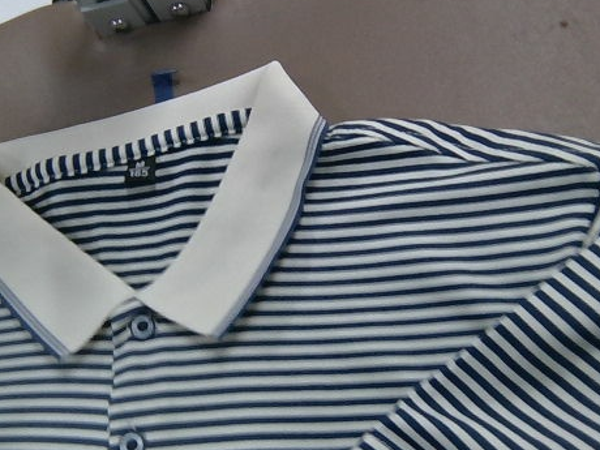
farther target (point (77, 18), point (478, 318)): point (77, 18)
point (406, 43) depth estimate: 285 mm
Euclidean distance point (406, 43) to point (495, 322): 134 mm
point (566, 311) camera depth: 217 mm
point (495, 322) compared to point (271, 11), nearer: point (495, 322)
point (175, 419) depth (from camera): 244 mm
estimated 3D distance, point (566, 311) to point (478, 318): 33 mm
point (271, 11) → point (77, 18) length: 110 mm
